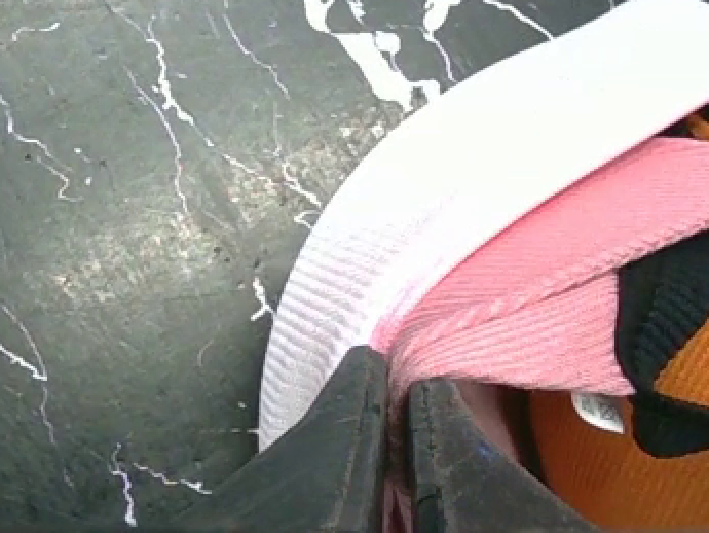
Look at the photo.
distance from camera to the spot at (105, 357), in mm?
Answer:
248 millimeters
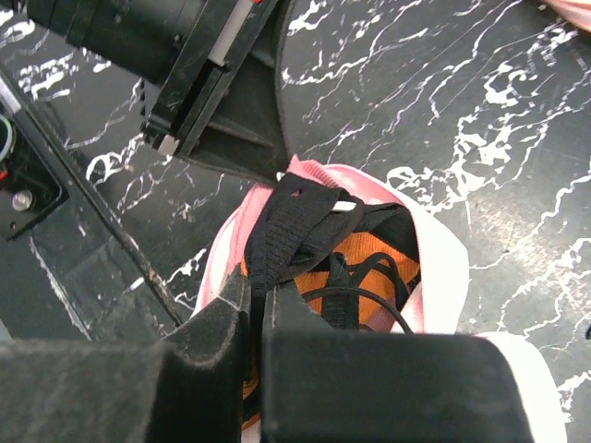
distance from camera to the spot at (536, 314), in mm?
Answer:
287 millimeters
